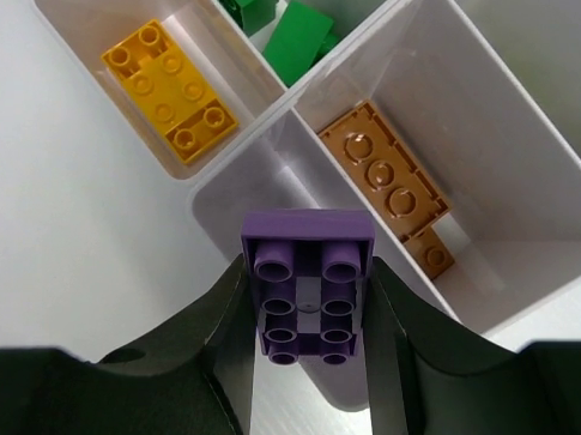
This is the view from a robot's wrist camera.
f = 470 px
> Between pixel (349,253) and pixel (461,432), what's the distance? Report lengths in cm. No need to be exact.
~6 cm.
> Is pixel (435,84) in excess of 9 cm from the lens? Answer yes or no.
Yes.
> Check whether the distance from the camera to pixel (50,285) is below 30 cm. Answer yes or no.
Yes.
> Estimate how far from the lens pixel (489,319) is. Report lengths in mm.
~146 mm.
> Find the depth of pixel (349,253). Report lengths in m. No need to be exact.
~0.11 m.
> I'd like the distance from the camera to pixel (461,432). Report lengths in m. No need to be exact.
~0.05 m.
